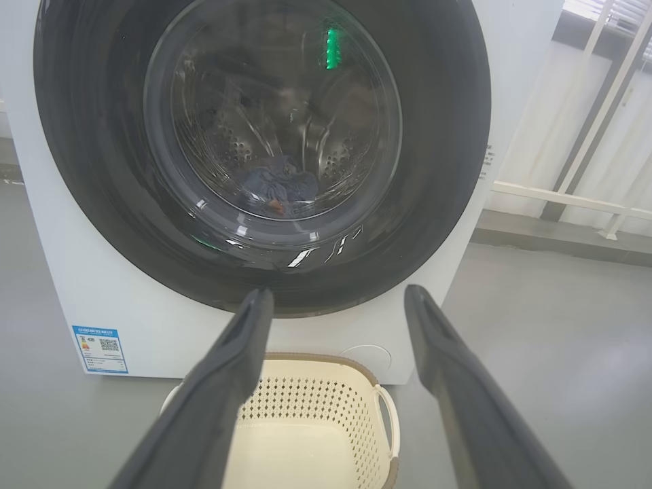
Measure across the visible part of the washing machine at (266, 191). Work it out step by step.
True span ≈ 57.5 cm
Edges: (27, 191), (487, 191)
Span in the image = 487 - 27 = 460 px
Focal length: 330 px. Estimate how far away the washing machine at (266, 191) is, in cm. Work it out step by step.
Depth = focal length × true span / span in the image = 330 × 57.5 / 460 = 41.2 cm
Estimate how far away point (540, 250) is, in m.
1.484
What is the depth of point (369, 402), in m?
0.496
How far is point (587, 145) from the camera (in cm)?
139.1
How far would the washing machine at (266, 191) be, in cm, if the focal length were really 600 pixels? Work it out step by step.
Depth = focal length × true span / span in the image = 600 × 57.5 / 460 = 75.0 cm
